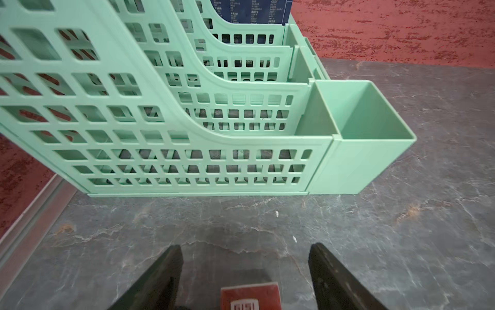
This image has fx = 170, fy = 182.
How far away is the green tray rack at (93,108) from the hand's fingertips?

around 13.5 cm

